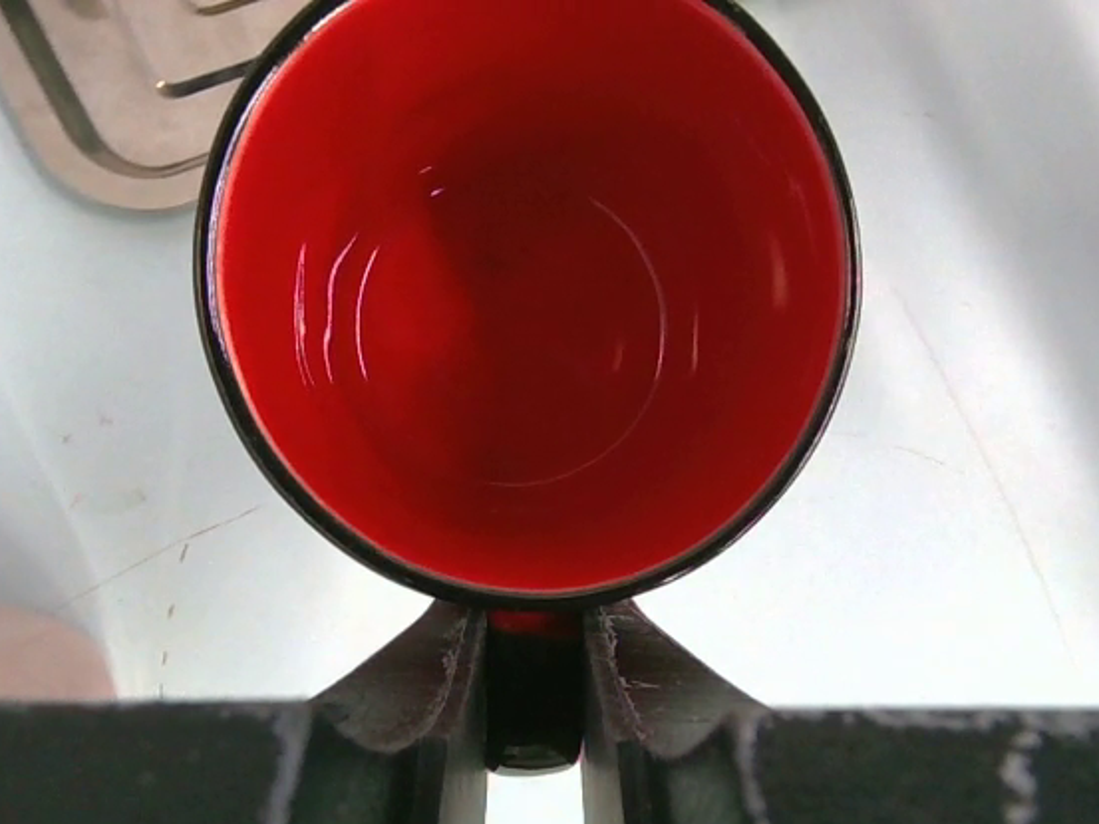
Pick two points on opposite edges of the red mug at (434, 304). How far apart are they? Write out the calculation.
Physical size ≈ 9.0 cm
Opposite edges: (199, 304), (857, 304)
Size in pixels = 857 − 199 = 658 px
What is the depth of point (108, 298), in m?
0.256
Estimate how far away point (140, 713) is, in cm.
3.5
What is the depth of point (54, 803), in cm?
3.2
